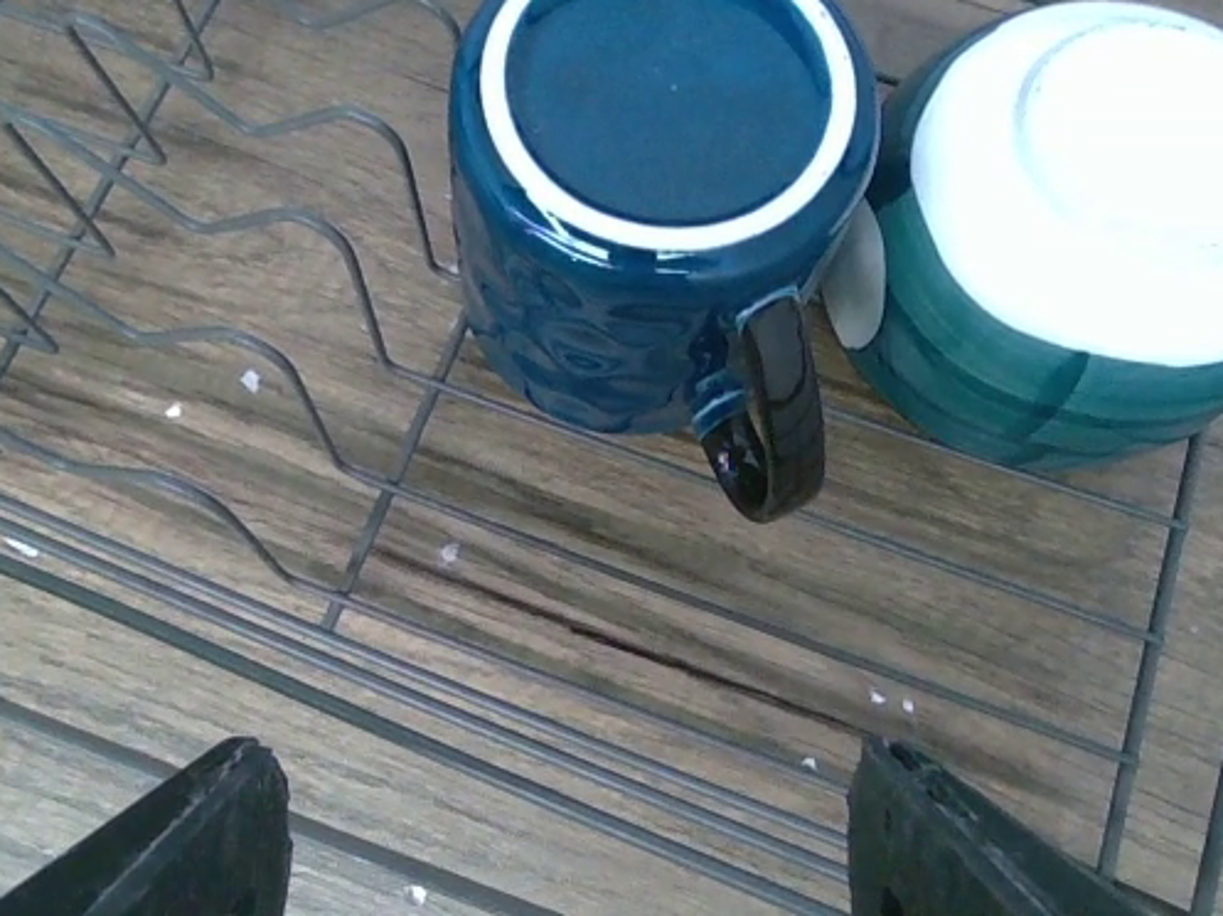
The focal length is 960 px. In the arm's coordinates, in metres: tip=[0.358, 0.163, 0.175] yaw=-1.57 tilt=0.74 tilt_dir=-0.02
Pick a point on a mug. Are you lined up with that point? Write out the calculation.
Mug: pixel (665, 126)
Going straight down, the gripper lands at: (556, 770)
Error right in the picture ≈ 0.018 m
Error up in the picture ≈ 0.116 m
Picture right, in the arm's axes = (cos(yaw), sin(yaw)) = (cos(-1.57), sin(-1.57)) = (0.001, -1.000)
Picture up, in the arm's axes = (-sin(yaw), cos(yaw)) = (1.000, 0.001)
Move = error right × picture right + error up × picture up = 0.018 × (0.001, -1.000) + 0.116 × (1.000, 0.001) = (0.116, -0.018) m
Goal = tip + move = (0.358, 0.163) + (0.116, -0.018) = (0.474, 0.145) m
Length of the move = √(0.116² + (-0.018)²) = 0.117 m
Lined up (within 0.02 m)? 0.117 ≥ 0.02, so no
